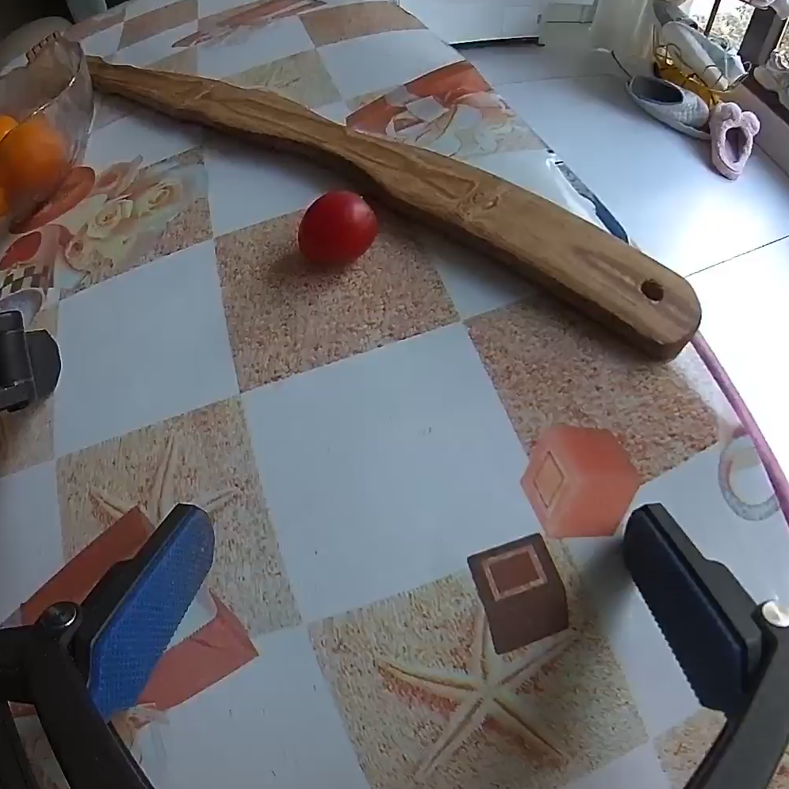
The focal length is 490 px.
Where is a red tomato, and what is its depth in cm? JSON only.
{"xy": [338, 226], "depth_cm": 13.5}
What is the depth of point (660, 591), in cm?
8.6
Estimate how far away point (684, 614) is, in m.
0.075
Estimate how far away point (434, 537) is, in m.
0.111
